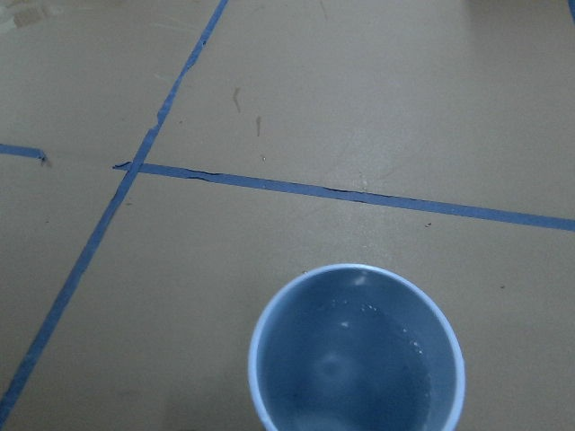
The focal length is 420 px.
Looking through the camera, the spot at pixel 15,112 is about 39.2 centimetres away.
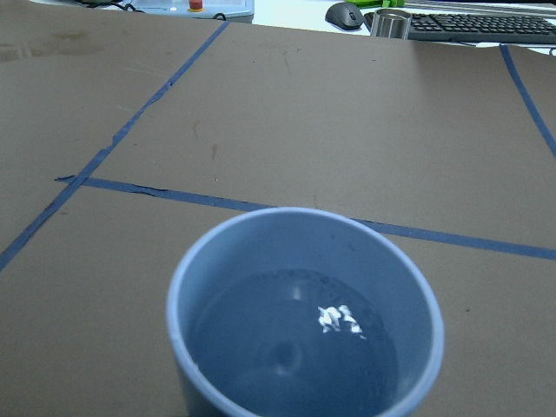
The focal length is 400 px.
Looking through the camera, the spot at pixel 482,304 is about 24.6 centimetres away.
